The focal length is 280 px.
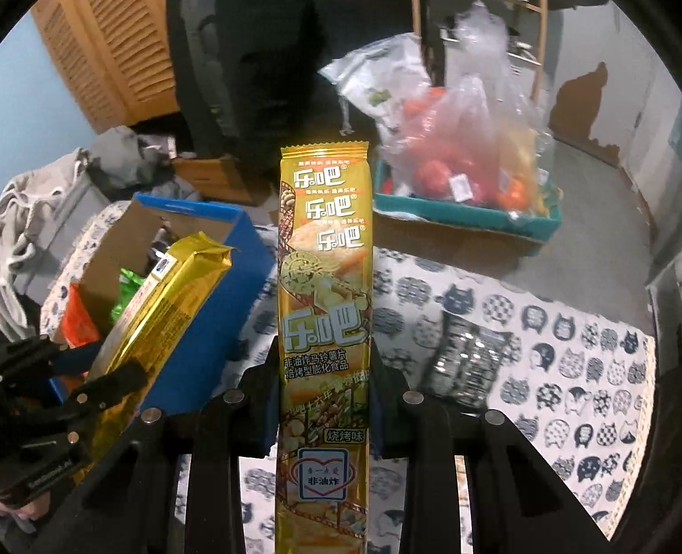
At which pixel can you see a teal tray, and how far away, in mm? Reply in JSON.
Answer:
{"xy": [464, 211], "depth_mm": 400}

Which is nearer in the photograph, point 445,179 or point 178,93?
point 445,179

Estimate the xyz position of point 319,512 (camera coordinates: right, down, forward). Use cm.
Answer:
(-0.7, 9.0, 7.7)

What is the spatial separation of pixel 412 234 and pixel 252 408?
1.488 ft

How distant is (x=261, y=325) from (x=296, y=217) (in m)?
0.23

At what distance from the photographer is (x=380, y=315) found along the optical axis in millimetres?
311

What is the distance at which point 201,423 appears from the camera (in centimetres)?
6.1

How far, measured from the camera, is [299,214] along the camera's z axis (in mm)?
108

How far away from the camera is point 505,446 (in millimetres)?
54

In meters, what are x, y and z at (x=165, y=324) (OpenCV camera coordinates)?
(-0.110, 0.030, 0.146)

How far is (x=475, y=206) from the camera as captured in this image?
1.286 ft

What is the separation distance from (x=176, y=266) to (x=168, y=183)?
0.92m

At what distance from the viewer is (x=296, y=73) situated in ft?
1.31

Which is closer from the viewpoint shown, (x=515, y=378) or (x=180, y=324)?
(x=180, y=324)

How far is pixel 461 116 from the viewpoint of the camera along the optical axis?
1.024 feet

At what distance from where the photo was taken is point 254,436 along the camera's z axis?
0.06 meters

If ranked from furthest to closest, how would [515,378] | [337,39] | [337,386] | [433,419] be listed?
[337,39] > [515,378] > [337,386] > [433,419]

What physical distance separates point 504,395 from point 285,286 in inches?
11.50
